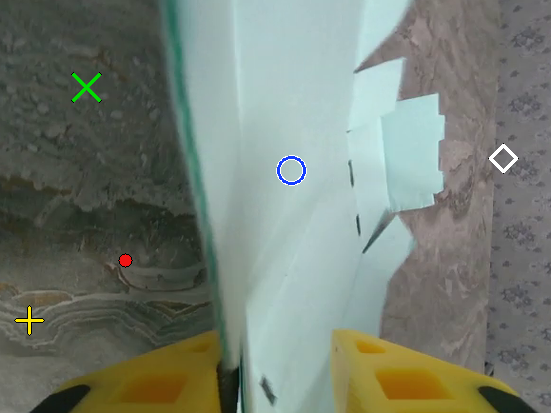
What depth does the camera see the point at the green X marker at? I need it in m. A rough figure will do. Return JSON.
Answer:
{"answer_m": 0.13}
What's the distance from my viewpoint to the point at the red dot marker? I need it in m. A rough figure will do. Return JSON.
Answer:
{"answer_m": 0.14}
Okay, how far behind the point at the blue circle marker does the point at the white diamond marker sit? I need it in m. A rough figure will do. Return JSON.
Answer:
{"answer_m": 0.45}
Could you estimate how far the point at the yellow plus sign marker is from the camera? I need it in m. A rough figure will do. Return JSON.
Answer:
{"answer_m": 0.12}
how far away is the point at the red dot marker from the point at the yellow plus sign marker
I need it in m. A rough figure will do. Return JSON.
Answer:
{"answer_m": 0.04}
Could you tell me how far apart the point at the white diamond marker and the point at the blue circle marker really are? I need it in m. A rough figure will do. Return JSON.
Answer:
{"answer_m": 0.60}
